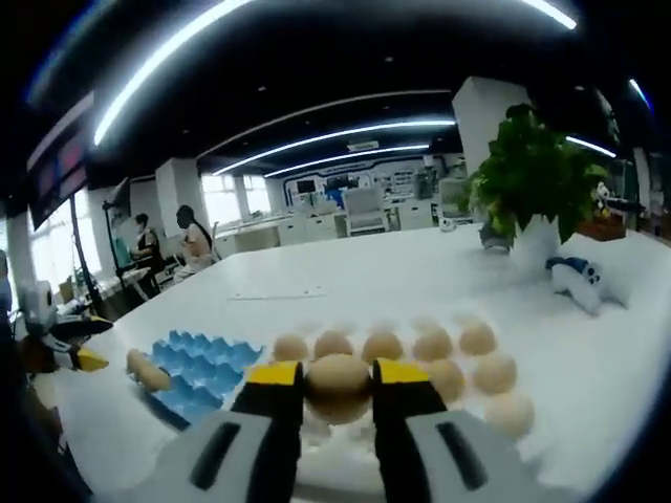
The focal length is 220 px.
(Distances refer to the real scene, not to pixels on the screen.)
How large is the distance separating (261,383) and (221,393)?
0.166 meters

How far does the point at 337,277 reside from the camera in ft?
1.803

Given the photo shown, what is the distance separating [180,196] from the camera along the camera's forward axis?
329.3cm

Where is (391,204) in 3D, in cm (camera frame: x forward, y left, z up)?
(263.3, -66.4, 67.9)

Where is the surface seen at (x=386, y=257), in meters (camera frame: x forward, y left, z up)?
(0.642, -0.142, 0.006)

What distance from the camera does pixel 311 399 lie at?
9.2 cm

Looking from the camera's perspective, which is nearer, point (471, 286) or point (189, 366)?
point (189, 366)

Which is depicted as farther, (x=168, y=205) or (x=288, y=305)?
(x=168, y=205)

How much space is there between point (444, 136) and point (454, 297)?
662.6 centimetres

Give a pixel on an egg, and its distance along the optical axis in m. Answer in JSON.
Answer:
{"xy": [338, 386], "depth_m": 0.092}

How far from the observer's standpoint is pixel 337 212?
2.682 m

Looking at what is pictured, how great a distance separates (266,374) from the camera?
0.083m

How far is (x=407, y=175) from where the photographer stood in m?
5.787

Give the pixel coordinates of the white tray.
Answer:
(528, 444)

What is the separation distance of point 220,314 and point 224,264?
611 mm

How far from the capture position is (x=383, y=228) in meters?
2.509

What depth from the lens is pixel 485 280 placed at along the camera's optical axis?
371 mm

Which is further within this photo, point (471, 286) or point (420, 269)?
point (420, 269)

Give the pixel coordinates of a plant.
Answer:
[533,173]

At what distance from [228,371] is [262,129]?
4.518 meters
